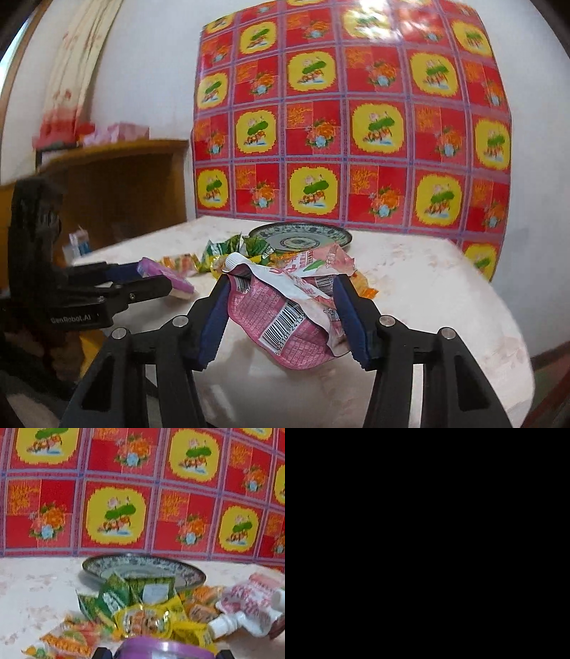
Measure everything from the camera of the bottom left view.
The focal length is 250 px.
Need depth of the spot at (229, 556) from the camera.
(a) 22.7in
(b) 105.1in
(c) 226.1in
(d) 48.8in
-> a
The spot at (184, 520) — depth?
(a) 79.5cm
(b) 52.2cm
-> b
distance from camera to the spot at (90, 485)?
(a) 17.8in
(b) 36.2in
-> a
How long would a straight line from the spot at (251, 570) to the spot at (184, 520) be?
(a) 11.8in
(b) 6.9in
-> b
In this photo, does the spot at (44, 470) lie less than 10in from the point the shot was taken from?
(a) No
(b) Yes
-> a
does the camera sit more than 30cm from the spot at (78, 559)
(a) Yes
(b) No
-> a
